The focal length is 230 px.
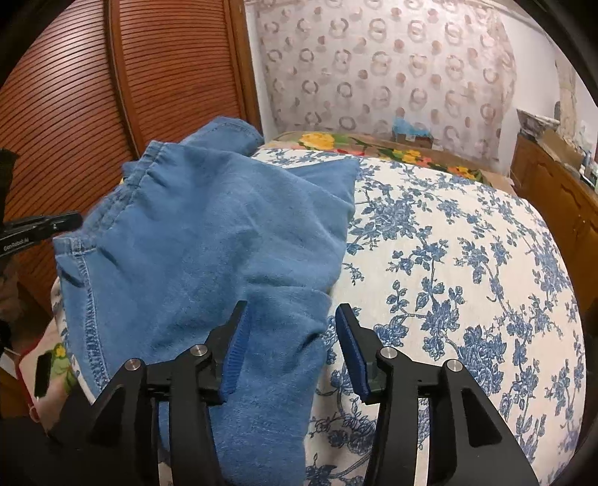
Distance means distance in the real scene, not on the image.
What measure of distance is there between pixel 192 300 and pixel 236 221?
5.5cm

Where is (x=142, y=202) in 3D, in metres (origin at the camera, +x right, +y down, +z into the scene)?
(-0.156, -0.048, 0.202)

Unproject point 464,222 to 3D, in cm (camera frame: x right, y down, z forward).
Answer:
(20.0, -3.0, 21.3)

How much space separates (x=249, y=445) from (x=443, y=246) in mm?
224

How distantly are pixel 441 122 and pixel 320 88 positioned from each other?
110.5 cm

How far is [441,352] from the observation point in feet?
0.399

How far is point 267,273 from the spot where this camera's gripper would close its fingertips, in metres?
0.027

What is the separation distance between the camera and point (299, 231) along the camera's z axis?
15.1 centimetres

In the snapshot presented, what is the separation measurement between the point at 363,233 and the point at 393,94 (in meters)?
1.945

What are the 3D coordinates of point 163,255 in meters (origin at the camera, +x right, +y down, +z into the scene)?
(-0.104, 0.006, 0.167)

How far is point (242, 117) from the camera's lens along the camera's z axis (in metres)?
1.190

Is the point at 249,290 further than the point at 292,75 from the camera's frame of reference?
No

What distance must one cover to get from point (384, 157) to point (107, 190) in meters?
1.278

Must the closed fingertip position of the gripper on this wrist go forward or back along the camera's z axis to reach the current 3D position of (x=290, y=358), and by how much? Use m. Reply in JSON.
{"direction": "back", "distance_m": 0.021}

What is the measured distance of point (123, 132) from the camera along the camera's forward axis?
2.104 feet

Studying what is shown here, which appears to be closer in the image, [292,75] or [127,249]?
[127,249]

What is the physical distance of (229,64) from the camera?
0.949 m

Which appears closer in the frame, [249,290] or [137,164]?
[249,290]

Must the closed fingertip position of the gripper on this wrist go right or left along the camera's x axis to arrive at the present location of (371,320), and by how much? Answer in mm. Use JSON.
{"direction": "right", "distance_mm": 55}

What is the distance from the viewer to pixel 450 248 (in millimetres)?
188

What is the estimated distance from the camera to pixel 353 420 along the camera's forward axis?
103mm

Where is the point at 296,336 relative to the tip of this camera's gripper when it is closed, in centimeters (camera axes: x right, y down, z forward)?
(0.1, 0.9, -1.6)

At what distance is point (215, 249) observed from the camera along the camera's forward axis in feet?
0.437

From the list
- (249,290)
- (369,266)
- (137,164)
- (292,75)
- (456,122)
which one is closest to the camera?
(249,290)

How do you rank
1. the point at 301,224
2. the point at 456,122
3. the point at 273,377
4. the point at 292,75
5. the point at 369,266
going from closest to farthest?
the point at 273,377, the point at 301,224, the point at 369,266, the point at 456,122, the point at 292,75

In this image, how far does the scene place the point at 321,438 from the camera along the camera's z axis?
0.097 metres

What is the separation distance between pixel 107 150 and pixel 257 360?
3.124 ft
